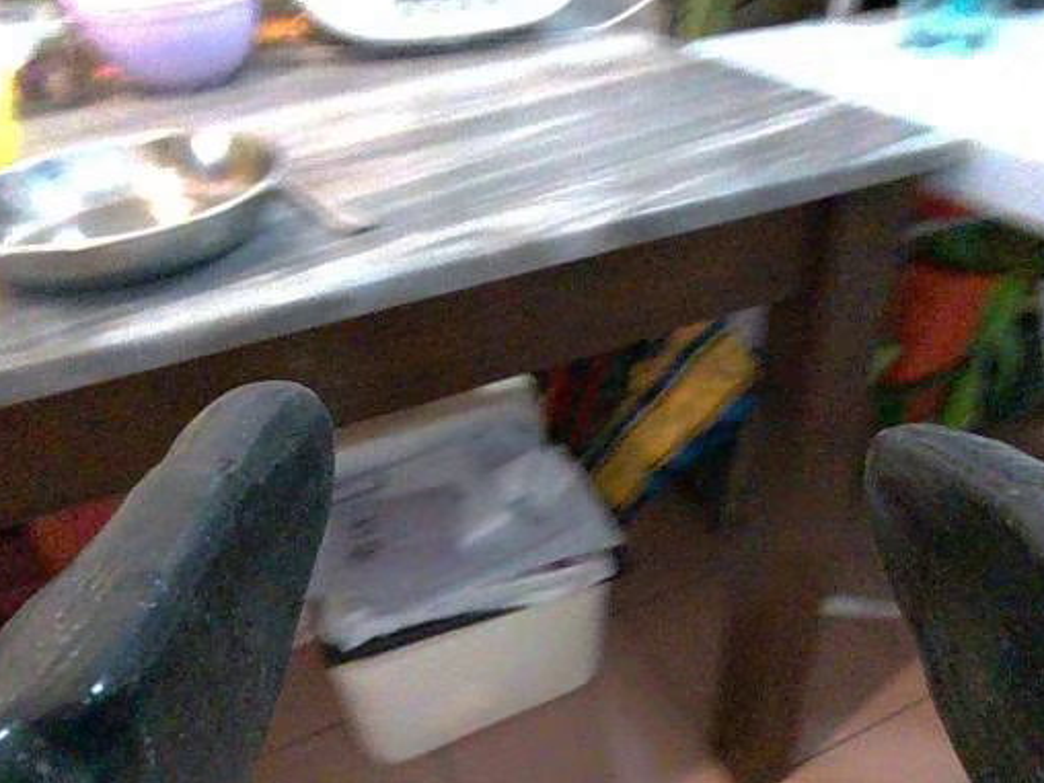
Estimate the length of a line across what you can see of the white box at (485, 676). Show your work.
Actual size ≈ 29.3 cm
Opposite edges: (351, 719), (600, 641)
Size in the image = √((600 − 351)² + (719 − 641)²) = 261 px
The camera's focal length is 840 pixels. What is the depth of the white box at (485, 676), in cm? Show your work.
Distance from the camera = focal length × actual size / size in the image = 840 × 29.3 / 261 = 94.3 cm
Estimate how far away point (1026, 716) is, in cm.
7.2
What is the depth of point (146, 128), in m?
0.63
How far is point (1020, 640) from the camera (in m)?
0.07
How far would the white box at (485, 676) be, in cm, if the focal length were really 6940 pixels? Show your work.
Distance from the camera = focal length × actual size / size in the image = 6940 × 29.3 / 261 = 779.1 cm
